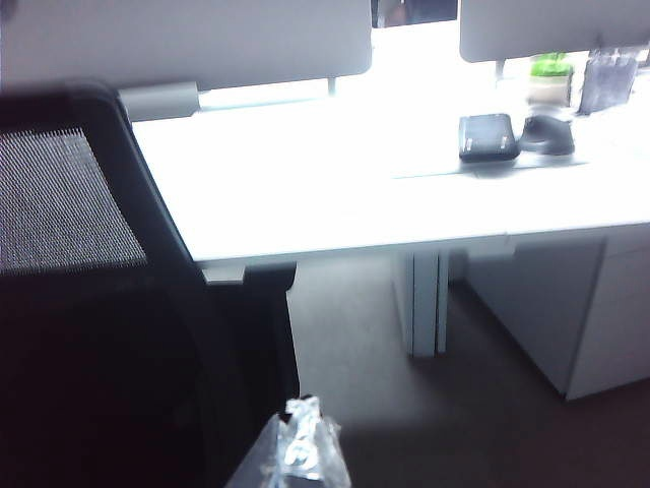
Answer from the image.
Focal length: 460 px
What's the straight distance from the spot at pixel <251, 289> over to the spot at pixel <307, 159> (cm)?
25.0 centimeters

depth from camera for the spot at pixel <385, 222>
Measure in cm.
58.6 centimeters

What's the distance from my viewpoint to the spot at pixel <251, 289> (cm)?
66.5 centimeters

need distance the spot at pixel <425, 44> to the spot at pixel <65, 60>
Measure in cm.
101.5 centimeters

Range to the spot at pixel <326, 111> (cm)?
99.8 centimeters

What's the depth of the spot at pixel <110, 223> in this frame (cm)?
47.0 centimeters

